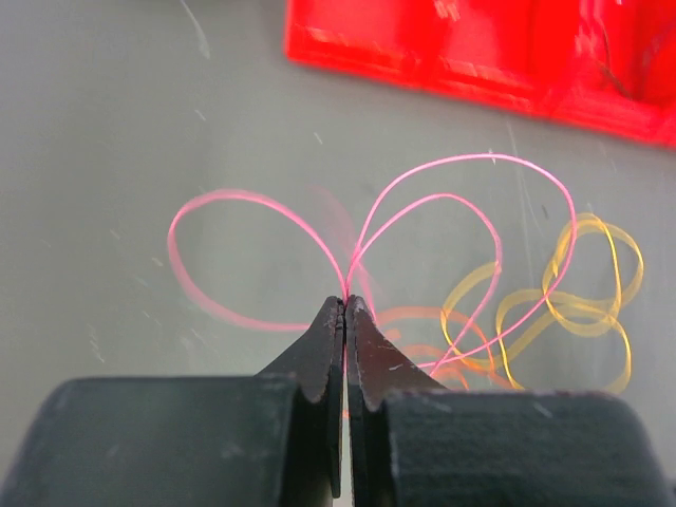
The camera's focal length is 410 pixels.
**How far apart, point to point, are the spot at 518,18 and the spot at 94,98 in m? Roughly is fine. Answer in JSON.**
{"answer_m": 0.41}

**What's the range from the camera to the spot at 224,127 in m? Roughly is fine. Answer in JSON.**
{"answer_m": 0.36}

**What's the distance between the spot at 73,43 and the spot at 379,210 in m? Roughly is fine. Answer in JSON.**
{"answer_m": 0.30}

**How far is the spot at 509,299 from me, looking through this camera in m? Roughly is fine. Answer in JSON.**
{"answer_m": 0.39}

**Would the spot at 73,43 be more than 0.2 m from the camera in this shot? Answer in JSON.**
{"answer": true}

